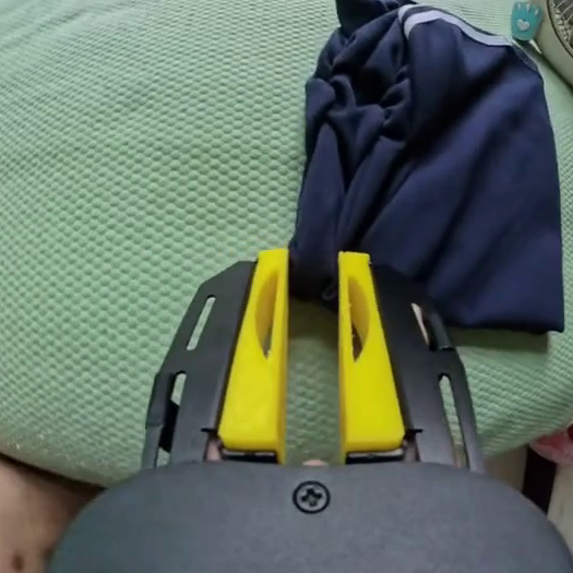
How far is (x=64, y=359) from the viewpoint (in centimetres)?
19.0

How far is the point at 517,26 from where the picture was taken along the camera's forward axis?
0.292 meters

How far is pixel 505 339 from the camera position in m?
0.237

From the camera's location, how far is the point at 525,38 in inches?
11.94

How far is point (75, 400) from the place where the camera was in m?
0.194
